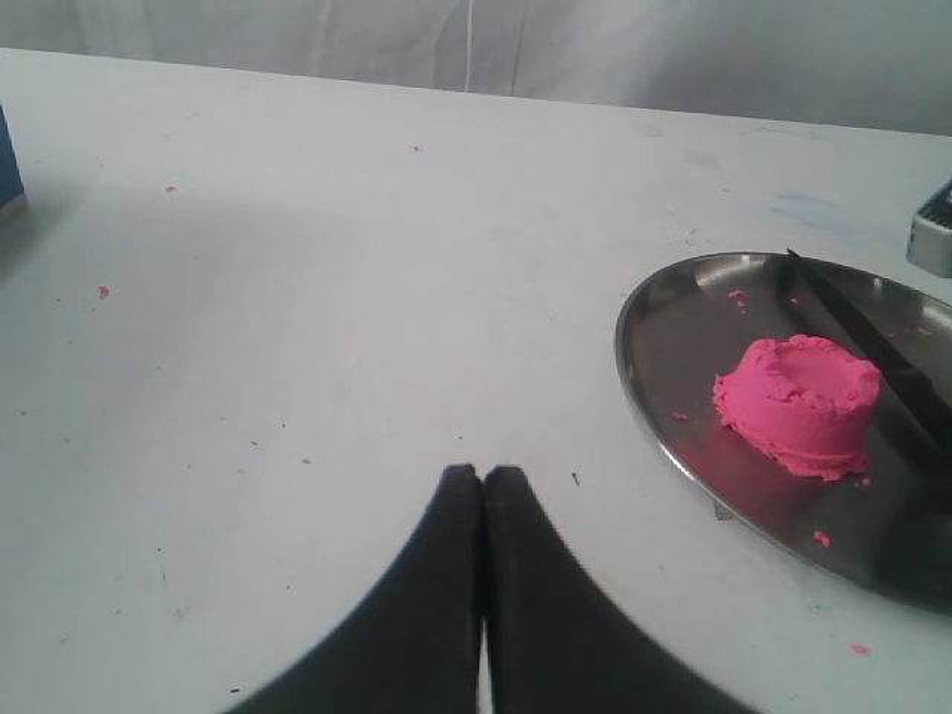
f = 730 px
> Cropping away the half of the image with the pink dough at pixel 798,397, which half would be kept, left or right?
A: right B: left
B
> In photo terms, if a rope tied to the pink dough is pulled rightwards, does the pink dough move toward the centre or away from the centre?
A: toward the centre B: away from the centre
B
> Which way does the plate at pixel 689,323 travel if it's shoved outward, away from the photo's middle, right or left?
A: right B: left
A
